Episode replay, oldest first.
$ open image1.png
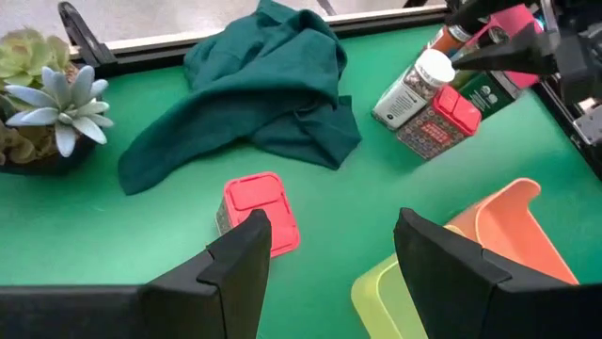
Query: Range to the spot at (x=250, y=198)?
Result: 244 mm.
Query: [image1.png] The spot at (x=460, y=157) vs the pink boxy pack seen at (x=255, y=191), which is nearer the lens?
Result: The pink boxy pack seen at (x=255, y=191).
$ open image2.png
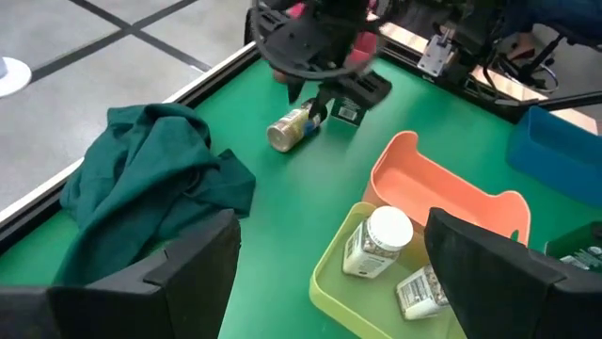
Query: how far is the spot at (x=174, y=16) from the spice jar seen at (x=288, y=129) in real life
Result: 2210 mm.
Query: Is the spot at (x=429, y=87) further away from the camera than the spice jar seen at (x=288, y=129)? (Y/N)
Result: Y.
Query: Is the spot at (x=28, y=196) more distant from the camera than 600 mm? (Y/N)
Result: N.
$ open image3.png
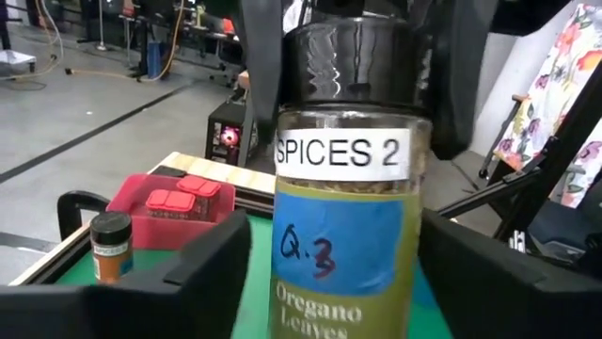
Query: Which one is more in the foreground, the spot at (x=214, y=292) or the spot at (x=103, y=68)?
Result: The spot at (x=214, y=292).
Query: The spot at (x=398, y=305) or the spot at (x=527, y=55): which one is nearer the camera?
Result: The spot at (x=398, y=305).
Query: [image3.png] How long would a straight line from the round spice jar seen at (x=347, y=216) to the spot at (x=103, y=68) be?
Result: 5172 mm.
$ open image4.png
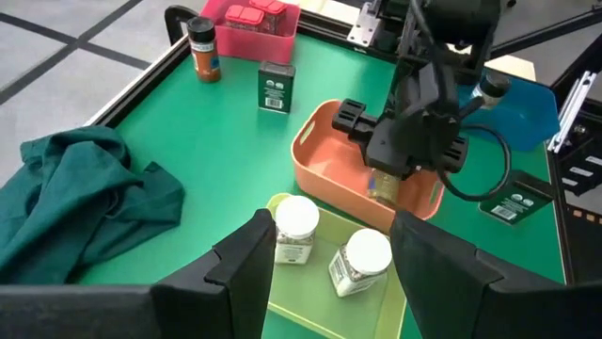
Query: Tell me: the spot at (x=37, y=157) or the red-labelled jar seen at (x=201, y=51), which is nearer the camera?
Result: The spot at (x=37, y=157).
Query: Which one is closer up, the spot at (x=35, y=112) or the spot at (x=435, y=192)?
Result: The spot at (x=435, y=192).
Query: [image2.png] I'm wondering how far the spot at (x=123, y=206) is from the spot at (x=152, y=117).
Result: 134 mm.
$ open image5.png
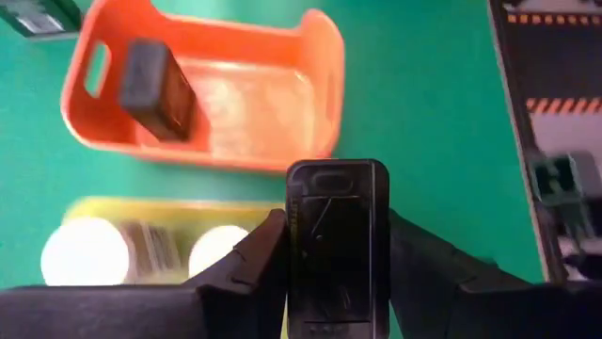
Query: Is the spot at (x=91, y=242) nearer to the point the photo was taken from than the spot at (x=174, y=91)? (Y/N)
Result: Y.
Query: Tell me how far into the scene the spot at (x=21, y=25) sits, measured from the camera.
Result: 301 mm.
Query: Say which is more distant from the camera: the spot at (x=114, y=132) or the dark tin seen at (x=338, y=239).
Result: The spot at (x=114, y=132).
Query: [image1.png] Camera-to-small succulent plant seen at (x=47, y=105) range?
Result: 208 mm.
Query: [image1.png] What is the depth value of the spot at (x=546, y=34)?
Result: 253 mm.
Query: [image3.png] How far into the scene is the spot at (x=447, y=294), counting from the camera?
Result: 85 mm.
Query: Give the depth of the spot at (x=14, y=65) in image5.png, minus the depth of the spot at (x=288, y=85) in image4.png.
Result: -189 mm.
